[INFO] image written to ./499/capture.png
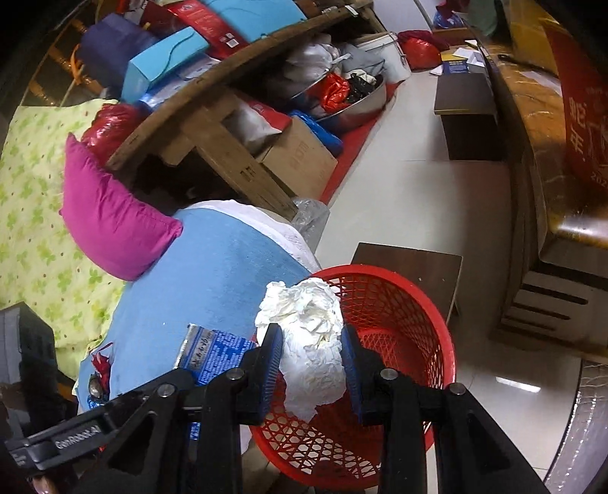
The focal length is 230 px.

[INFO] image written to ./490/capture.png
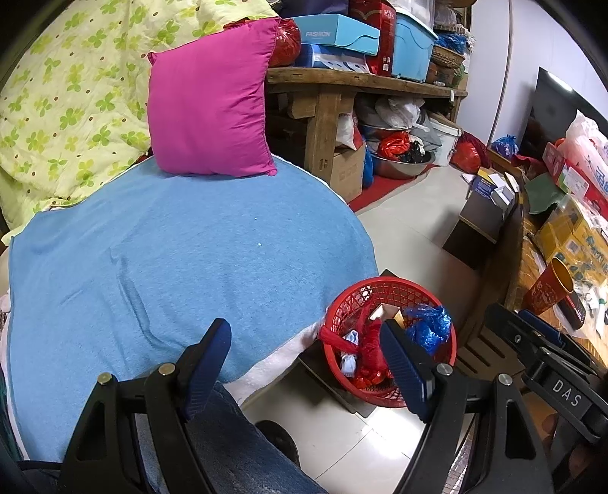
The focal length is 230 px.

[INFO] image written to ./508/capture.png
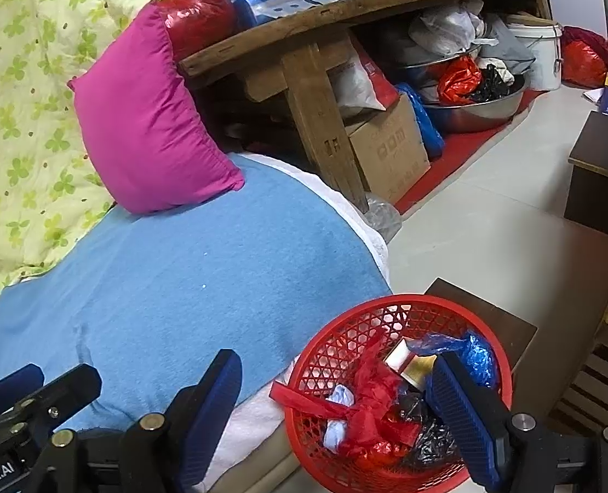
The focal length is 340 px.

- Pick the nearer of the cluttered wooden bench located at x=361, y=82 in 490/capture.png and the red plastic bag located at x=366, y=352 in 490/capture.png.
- the red plastic bag
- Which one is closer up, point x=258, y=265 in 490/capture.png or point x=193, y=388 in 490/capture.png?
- point x=193, y=388 in 490/capture.png
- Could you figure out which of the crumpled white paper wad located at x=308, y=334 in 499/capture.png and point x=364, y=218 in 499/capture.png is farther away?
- point x=364, y=218 in 499/capture.png
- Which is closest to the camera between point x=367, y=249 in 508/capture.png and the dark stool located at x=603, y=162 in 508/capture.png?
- point x=367, y=249 in 508/capture.png
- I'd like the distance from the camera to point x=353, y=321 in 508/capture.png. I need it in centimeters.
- around 41.0 centimeters
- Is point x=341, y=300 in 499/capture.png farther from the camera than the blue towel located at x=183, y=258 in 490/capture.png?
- no
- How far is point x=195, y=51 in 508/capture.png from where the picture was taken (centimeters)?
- around 53.4 centimeters
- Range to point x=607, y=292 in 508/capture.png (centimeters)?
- around 54.3 centimeters
